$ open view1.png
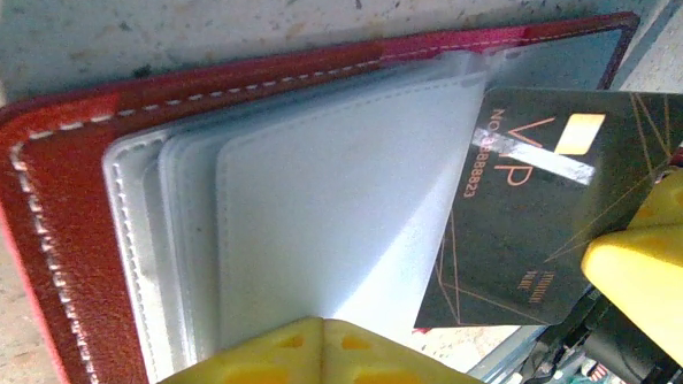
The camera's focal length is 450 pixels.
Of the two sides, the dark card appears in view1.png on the right.
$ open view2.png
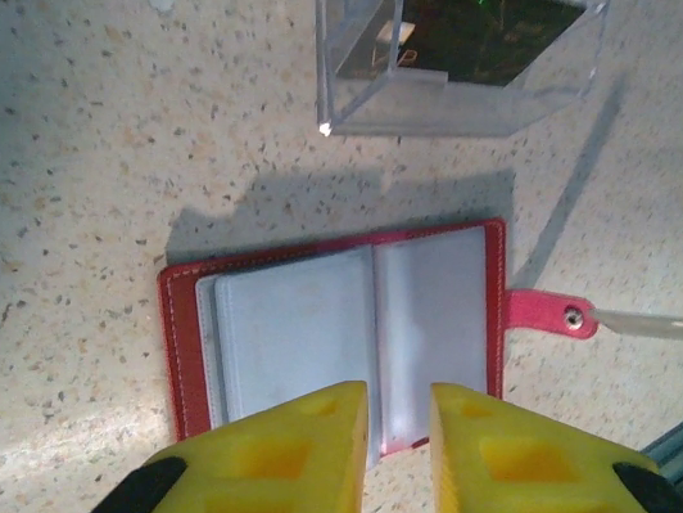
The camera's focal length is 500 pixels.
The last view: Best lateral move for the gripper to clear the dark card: left.
